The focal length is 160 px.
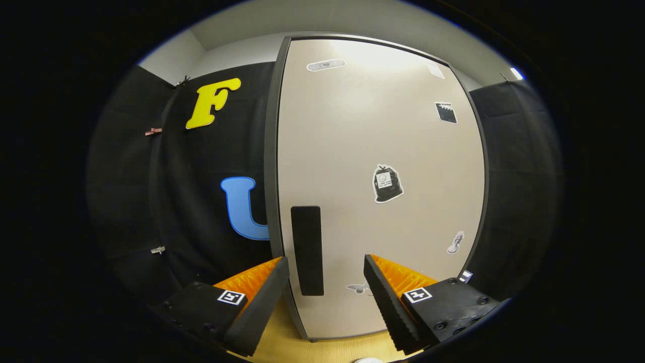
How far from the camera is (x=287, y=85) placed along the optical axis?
0.597 ft

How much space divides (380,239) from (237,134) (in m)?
0.683

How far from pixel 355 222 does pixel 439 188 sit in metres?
0.137

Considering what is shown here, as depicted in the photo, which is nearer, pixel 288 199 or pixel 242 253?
pixel 288 199

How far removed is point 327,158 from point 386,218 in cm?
11.5

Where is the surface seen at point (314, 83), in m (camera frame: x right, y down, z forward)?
(-0.017, -0.165, 0.183)

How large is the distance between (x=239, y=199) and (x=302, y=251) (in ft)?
1.711

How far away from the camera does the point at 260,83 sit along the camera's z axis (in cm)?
58.0

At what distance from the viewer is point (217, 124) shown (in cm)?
56.7

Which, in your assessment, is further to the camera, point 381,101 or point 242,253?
point 242,253

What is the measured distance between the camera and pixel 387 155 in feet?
0.637

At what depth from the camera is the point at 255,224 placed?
0.613m

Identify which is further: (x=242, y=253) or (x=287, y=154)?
(x=242, y=253)

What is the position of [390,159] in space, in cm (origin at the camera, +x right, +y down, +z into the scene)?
(8.1, -4.1, 19.5)

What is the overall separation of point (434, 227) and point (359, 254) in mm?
125

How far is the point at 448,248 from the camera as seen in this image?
211mm

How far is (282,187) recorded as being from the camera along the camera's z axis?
0.191 metres

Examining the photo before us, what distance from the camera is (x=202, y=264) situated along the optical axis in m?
0.560

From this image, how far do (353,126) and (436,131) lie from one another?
0.131m

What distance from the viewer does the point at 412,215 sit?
20.2 cm

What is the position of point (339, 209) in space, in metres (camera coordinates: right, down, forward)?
(0.015, 0.030, 0.197)
